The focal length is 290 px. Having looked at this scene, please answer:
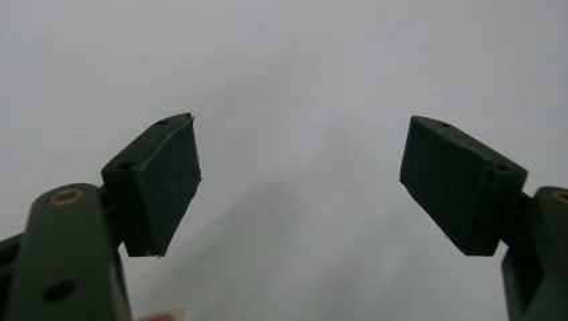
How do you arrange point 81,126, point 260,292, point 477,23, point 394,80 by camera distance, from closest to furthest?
1. point 260,292
2. point 81,126
3. point 394,80
4. point 477,23

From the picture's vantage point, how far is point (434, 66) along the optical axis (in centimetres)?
17.9

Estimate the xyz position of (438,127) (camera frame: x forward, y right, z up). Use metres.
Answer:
(0.093, 0.050, 0.010)

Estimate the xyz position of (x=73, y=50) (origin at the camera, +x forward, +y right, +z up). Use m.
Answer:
(0.175, -0.128, 0.067)

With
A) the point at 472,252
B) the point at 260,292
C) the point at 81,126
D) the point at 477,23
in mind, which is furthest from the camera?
the point at 477,23

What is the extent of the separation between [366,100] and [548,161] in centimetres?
10.1

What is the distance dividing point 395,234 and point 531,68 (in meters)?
0.145

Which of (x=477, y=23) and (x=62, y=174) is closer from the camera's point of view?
(x=62, y=174)

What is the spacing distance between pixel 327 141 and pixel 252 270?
0.074 m

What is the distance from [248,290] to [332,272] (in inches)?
1.47

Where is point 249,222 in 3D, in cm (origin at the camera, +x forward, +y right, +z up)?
(13.4, -1.5, -2.9)

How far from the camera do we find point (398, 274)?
12.7 centimetres

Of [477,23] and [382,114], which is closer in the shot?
[382,114]

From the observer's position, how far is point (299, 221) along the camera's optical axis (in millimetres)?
136

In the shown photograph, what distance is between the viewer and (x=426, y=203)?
0.095 m

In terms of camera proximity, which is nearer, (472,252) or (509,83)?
(472,252)

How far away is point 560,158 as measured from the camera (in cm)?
15.5

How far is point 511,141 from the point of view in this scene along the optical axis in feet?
0.519

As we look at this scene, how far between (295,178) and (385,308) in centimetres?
6.9

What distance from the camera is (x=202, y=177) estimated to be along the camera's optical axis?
0.470 ft

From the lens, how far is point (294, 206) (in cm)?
13.9

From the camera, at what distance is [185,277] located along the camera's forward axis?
123mm
